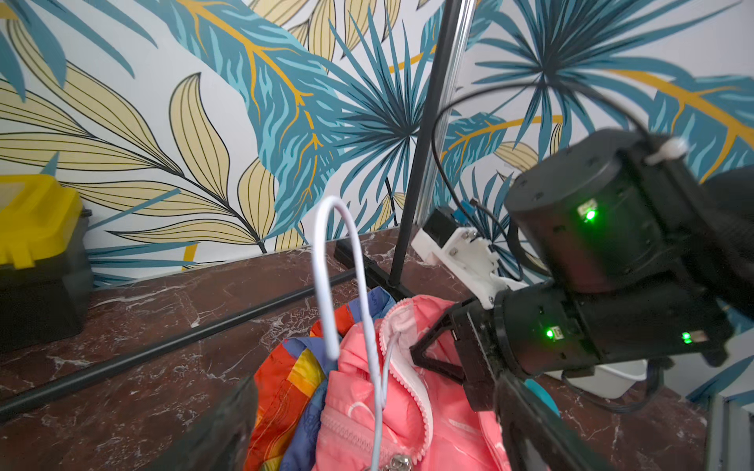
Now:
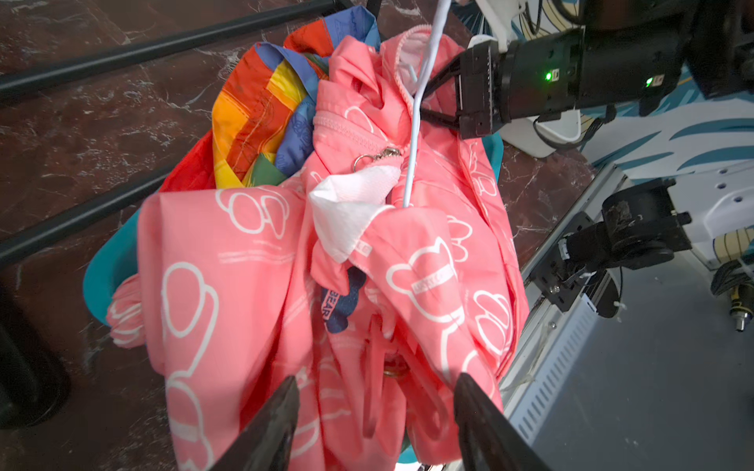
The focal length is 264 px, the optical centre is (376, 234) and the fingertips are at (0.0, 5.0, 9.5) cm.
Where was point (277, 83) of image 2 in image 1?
[299, 369]
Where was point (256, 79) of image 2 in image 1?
[278, 372]
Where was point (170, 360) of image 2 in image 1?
out of view
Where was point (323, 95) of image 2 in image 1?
[331, 389]
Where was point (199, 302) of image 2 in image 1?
out of view
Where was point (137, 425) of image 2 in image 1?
out of view
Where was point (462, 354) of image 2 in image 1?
out of view
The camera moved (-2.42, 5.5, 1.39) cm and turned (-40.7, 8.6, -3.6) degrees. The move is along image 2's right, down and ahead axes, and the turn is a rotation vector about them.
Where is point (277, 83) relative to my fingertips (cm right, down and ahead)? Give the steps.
Match in image 1: (299, 369)
Lens distortion: small, but non-square pixels can throw off triangulation
Estimated depth ≈ 23.7 cm
Right of the camera ≈ -8.9 cm
Down from the camera ≈ -12.7 cm
Offset = (right, down, depth) − fingertips = (-8.9, -12.7, 23.7) − (0.0, 5.0, 9.5) = (-8.9, -17.7, 14.2) cm
Between the fingers? no
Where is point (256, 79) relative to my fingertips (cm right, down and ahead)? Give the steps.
Match in image 1: (278, 372)
Lens distortion: small, but non-square pixels can throw off triangulation
Estimated depth ≈ 22.3 cm
Right of the camera ≈ -10.2 cm
Down from the camera ≈ -12.2 cm
Offset = (right, down, depth) − fingertips = (-10.2, -12.2, 22.3) − (0.0, 5.0, 9.5) = (-10.2, -17.2, 12.8) cm
Between the fingers? no
